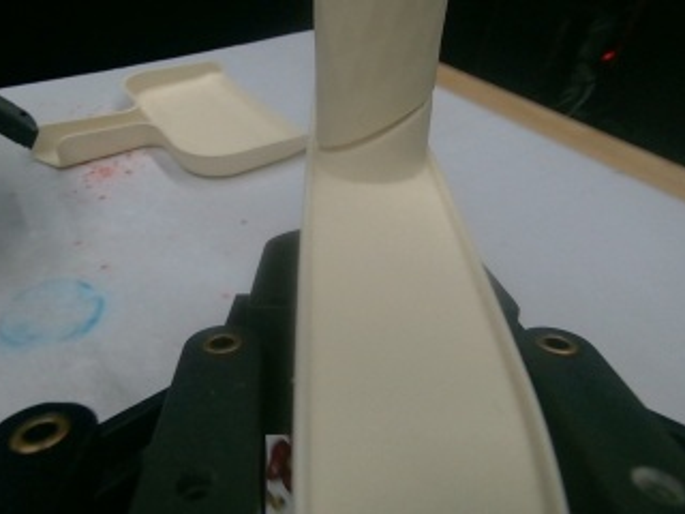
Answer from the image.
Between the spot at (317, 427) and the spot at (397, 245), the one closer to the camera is the spot at (317, 427).
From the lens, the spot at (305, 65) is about 48.9 cm away.
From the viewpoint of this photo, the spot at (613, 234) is 31.1 cm away.
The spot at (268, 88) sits 44.1 cm from the camera.
